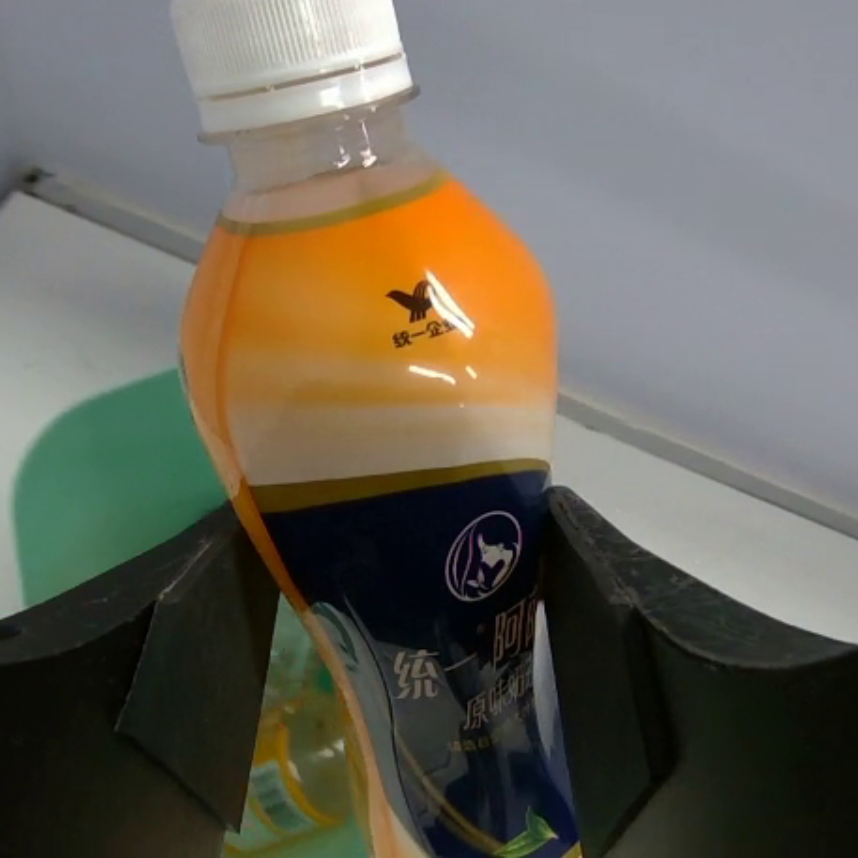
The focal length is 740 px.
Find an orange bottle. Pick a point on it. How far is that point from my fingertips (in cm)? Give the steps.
Where the fingertips would meet: at (411, 498), depth ≈ 14.9 cm
Orange bottle: at (370, 387), depth ≈ 9.5 cm
Forward = object depth - fingertip depth = 9.5 - 14.9 = -5.4 cm
Right of the fingertips ≈ -0.3 cm
Down from the fingertips ≈ -2.0 cm
Total distance = √(forward² + right² + down²) = √((-5.4)² + (-0.3)² + (-2.0)²) = 5.8 cm
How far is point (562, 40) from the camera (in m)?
0.455
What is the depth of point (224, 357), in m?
0.098
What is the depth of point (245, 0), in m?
0.090
